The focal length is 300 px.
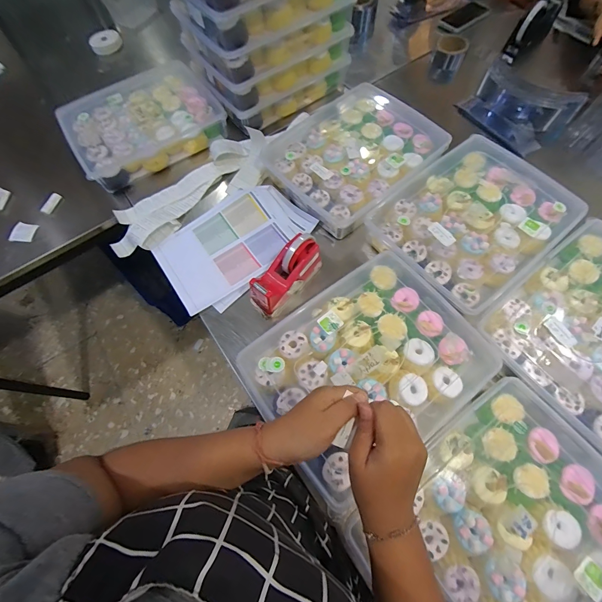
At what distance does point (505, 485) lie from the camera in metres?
0.446

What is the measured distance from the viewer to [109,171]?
2.356 feet

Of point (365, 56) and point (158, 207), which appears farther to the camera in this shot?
point (365, 56)

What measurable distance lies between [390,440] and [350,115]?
0.770 m

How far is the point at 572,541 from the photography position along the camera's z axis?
420mm

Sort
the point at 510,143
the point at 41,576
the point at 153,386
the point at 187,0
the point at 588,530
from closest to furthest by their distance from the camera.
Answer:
the point at 41,576 → the point at 588,530 → the point at 187,0 → the point at 510,143 → the point at 153,386

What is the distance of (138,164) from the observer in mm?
749

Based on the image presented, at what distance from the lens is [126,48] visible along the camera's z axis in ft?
3.344

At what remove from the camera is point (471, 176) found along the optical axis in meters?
0.666

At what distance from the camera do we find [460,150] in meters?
0.685

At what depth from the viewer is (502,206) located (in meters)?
0.641

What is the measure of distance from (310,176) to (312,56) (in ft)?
1.148

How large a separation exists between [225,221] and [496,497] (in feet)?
2.324

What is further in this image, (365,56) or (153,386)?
(153,386)

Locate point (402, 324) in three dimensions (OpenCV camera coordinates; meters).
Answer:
(0.182, 0.043, 0.550)

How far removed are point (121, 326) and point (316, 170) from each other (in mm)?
1192

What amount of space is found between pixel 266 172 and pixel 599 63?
981 mm

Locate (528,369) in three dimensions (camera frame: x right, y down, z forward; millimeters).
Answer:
(382, 115, 512)

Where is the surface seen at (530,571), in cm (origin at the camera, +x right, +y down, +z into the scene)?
(30.8, 36.4, 40.8)

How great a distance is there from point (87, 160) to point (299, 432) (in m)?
0.812

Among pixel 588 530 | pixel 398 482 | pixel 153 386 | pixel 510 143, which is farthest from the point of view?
pixel 153 386

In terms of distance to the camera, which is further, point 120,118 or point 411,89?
point 411,89

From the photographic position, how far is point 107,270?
4.688ft
